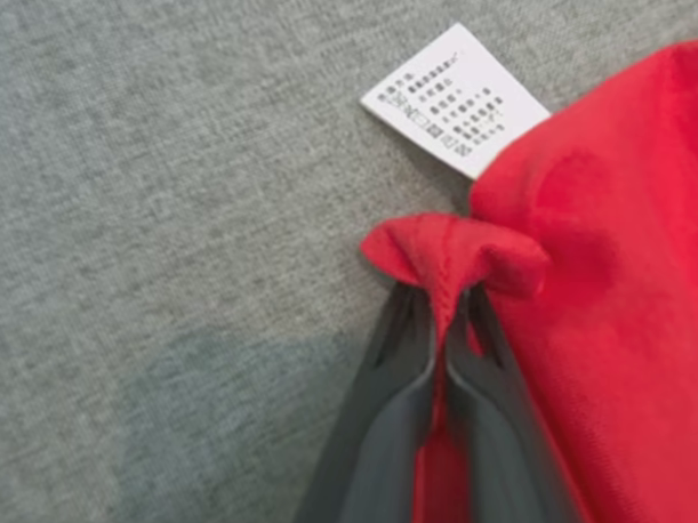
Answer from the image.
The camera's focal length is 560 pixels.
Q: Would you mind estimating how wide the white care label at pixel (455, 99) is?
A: Just about 2.4 cm.
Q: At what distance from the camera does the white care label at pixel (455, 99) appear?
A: Maybe 10.3 cm.
